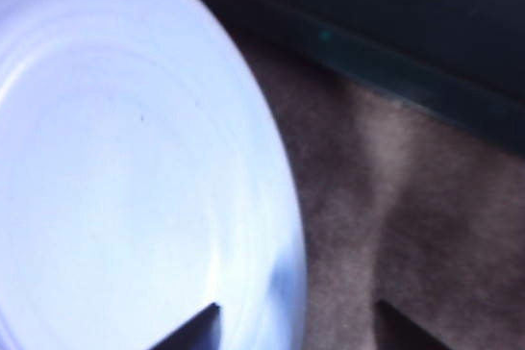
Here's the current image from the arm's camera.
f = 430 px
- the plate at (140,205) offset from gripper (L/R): 5.1 centimetres left
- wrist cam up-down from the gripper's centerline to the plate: 2.3 centimetres up
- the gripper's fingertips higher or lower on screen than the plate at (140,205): lower
